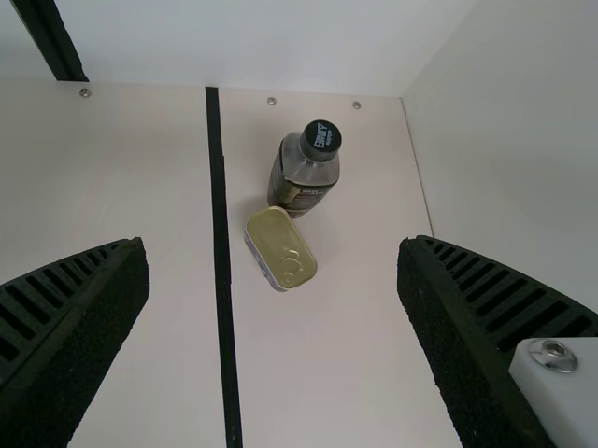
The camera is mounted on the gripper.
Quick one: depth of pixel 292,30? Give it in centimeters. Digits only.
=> 46.3
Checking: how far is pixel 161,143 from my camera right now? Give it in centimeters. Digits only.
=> 49.5
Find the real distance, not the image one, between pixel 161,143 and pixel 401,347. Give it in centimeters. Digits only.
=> 42.2
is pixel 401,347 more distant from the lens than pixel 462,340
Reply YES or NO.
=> YES
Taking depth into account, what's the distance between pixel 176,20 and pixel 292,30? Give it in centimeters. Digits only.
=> 14.1
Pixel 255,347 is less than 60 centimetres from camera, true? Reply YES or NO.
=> YES
